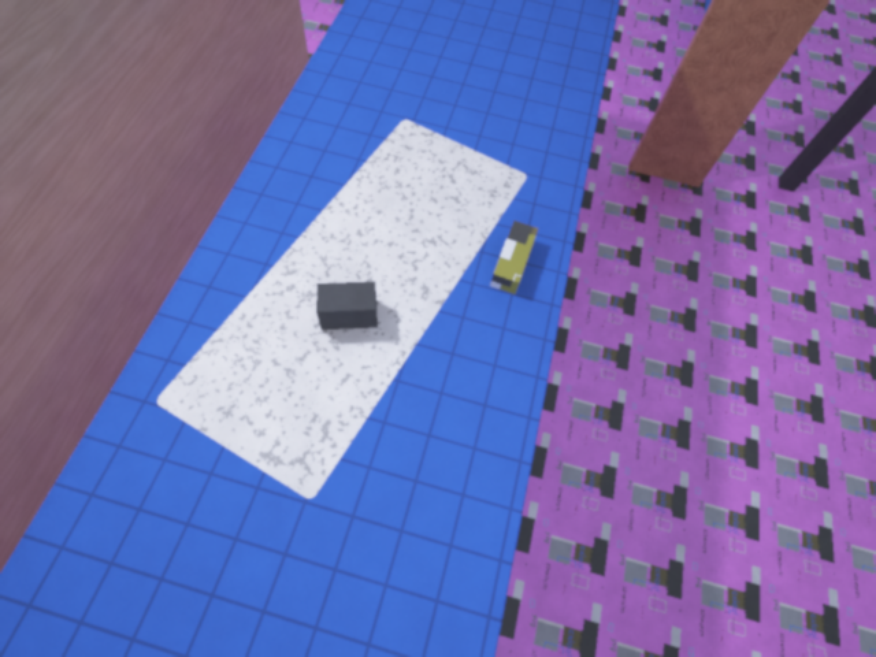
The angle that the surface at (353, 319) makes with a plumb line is 0 deg.
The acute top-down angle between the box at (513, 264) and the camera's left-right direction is 70 deg.
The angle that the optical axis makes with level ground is 62 deg.
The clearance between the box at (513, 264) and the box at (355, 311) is 17 cm.
